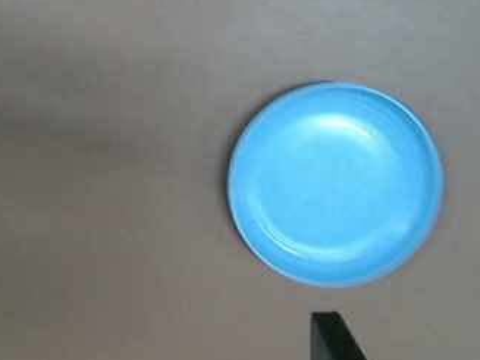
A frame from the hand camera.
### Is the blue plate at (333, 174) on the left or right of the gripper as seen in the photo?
Easy: right.

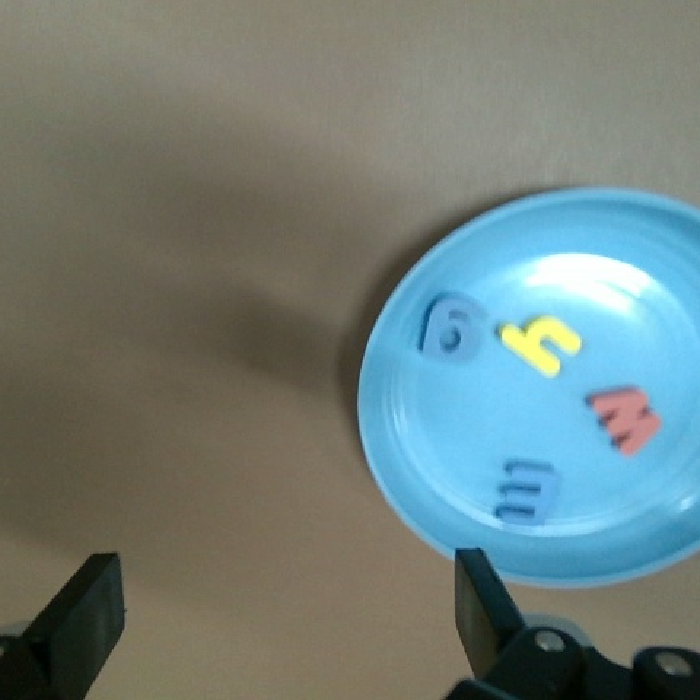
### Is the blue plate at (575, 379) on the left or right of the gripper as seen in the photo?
Easy: right.

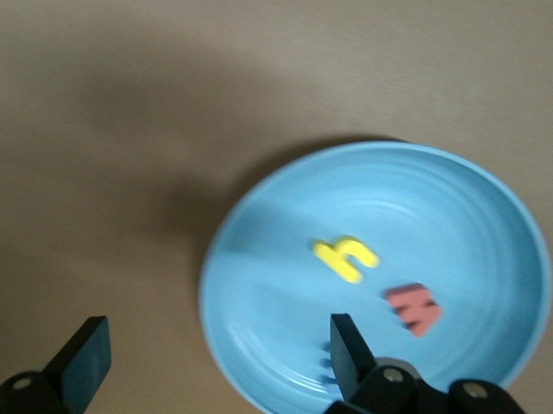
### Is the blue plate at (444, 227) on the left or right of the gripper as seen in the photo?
Easy: right.

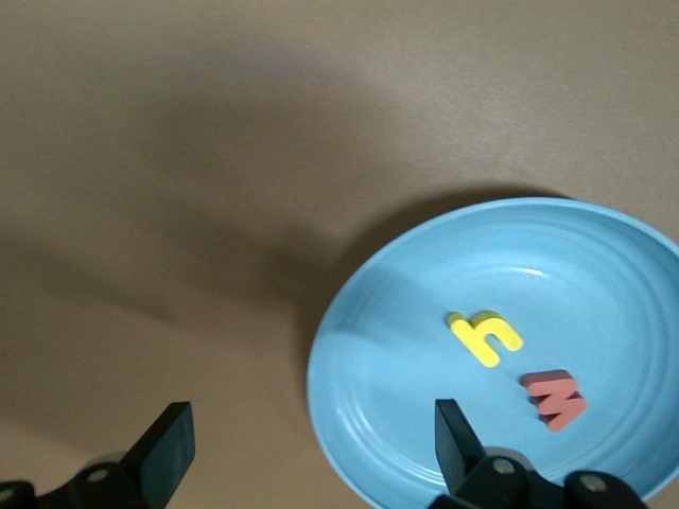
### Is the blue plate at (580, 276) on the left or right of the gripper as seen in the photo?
Easy: right.

